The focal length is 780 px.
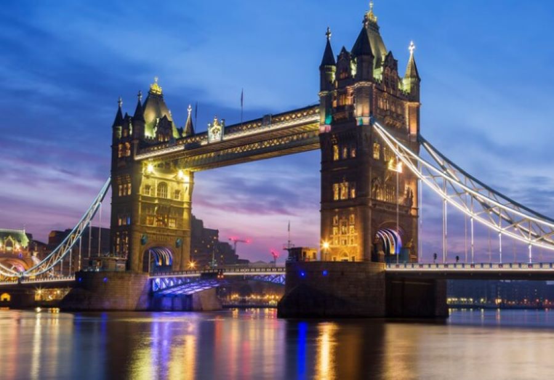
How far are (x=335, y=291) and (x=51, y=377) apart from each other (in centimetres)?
5104

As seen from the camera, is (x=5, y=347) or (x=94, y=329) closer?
(x=5, y=347)

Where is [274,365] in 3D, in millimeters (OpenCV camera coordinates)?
(-92, 7455, 33219)

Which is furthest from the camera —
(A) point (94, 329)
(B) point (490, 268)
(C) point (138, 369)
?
(B) point (490, 268)

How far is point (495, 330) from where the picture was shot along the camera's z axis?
6781 centimetres

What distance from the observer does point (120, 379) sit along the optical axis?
92.2ft

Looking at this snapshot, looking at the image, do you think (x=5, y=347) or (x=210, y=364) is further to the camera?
(x=5, y=347)

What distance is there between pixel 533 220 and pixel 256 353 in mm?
42119

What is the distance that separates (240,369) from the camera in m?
31.5

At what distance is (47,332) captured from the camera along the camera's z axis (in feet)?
181

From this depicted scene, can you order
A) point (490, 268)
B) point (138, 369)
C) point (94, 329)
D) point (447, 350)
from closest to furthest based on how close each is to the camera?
1. point (138, 369)
2. point (447, 350)
3. point (94, 329)
4. point (490, 268)

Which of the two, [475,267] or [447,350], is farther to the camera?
[475,267]

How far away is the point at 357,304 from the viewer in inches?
3061

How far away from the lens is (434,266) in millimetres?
76125

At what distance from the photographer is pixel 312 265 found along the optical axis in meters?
78.9

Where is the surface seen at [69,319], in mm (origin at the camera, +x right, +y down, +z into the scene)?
(-20653, 12950, 77938)

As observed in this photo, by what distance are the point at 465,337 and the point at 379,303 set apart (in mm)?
25845

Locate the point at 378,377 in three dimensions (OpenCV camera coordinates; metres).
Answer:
(3.80, 6.98, 29.14)

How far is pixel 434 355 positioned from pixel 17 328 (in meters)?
37.5

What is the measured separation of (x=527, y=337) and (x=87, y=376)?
121 feet

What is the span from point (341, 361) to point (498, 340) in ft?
66.3

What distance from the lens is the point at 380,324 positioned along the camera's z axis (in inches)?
2628

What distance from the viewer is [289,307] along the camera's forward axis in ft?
260
